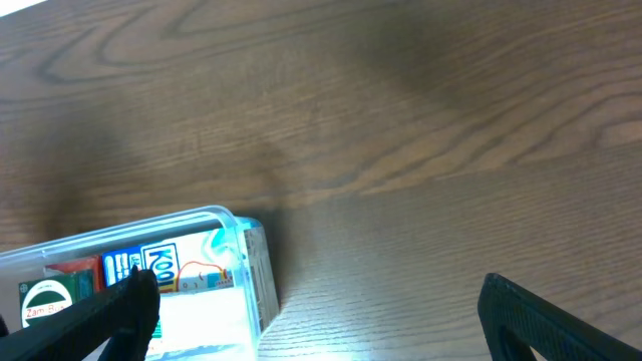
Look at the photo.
The distance between the lens and pixel (461, 193) is 0.31 metres.
In this image, pixel (484, 69) is behind pixel (123, 307) by roughly 0.24 metres.
The actual distance between pixel (484, 69) and pixel (514, 181) is close to 0.11 metres.
The scene depth at pixel (497, 335) is 0.09 metres.
The estimated depth of pixel (387, 99) from the camera is 0.34 metres.
Pixel (514, 181) has a depth from the camera of 0.31 metres.
